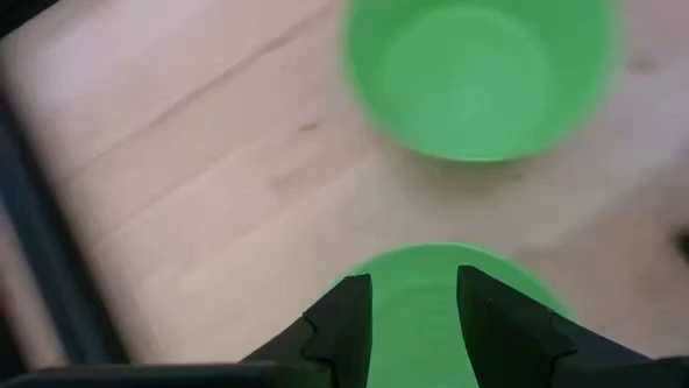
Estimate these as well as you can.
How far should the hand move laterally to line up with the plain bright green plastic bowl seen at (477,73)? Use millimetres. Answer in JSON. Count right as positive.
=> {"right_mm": 47}
